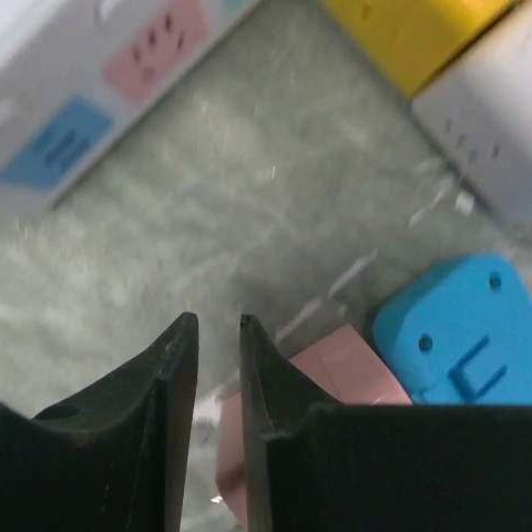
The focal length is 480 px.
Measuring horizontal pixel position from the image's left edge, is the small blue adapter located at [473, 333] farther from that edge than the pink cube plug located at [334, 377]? yes
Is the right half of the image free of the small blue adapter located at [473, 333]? no
